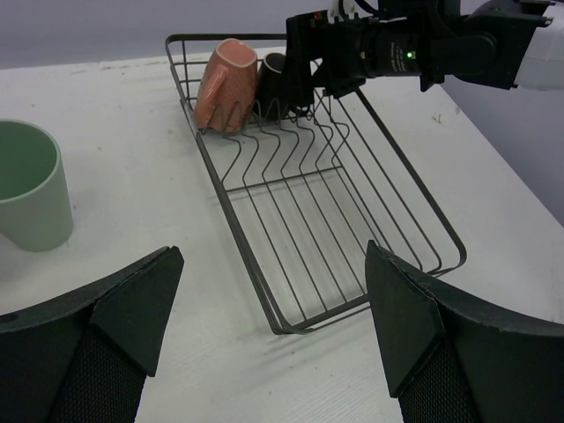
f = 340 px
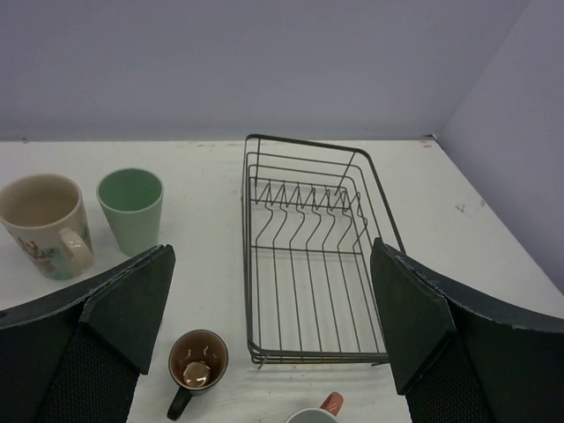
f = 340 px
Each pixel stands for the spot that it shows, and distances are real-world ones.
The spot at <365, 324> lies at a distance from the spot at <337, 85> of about 55.1 cm.
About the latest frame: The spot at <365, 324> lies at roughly 56.7 cm from the camera.
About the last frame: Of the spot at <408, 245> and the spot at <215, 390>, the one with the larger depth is the spot at <408, 245>.
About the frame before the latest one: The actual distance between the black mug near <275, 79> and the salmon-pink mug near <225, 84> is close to 6.7 cm.
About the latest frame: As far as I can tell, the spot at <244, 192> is 68.0 cm from the camera.
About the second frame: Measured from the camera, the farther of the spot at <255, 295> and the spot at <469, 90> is the spot at <469, 90>.
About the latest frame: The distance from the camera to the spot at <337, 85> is 82.0 cm.
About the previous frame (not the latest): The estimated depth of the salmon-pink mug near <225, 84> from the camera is 44.2 cm.
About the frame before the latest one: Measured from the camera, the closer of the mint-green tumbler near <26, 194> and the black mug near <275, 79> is the mint-green tumbler.
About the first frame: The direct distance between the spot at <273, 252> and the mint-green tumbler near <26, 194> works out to 27.2 cm.
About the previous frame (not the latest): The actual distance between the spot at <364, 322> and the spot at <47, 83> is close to 54.6 cm.
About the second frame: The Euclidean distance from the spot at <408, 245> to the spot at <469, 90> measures 55.1 cm.
